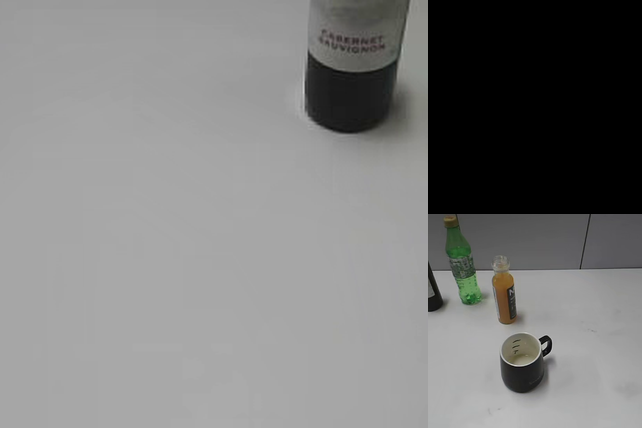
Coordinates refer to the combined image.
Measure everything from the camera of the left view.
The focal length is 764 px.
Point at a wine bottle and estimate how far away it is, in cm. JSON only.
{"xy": [358, 38], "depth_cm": 49.7}
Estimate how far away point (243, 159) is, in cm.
53.3
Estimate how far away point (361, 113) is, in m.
0.54
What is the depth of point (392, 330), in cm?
43.4
